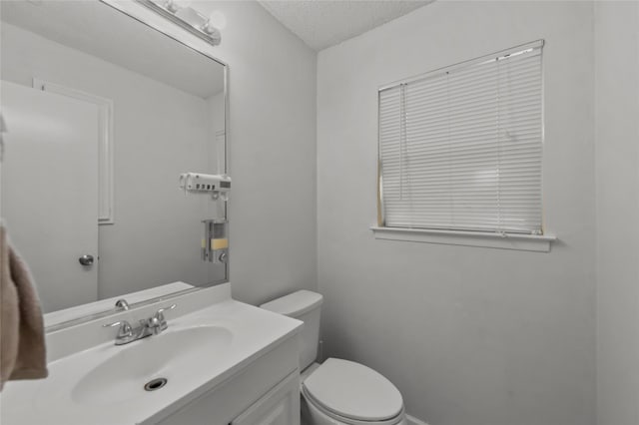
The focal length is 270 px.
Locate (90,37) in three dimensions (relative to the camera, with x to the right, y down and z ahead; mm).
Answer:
(-759, -580, 903)

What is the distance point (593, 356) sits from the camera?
3.59 feet

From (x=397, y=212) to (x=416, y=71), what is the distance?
77cm

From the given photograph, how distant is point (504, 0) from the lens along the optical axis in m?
1.23

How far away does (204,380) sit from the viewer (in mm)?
685

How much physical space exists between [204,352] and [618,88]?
1609 mm

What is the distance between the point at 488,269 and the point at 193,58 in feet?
5.38

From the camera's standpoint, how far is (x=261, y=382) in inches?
34.0

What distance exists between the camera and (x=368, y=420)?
3.42 feet

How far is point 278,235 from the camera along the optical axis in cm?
156

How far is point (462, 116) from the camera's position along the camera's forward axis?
135 cm

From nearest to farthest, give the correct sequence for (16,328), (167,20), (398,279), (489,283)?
(16,328), (167,20), (489,283), (398,279)

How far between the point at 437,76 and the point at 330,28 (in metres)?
0.69

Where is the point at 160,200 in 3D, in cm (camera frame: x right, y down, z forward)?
(-62, -5, 106)

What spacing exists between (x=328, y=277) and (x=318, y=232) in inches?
12.2

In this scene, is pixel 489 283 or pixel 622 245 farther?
pixel 489 283

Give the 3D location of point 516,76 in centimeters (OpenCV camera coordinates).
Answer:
(88, -61, 122)

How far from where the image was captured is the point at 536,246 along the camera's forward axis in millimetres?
1177

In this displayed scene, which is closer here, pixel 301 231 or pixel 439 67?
pixel 439 67

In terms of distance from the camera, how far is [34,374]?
0.37 metres

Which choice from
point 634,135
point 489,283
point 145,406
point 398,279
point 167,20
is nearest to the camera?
point 145,406

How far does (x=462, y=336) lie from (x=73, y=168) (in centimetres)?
176

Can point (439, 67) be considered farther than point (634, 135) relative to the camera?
Yes
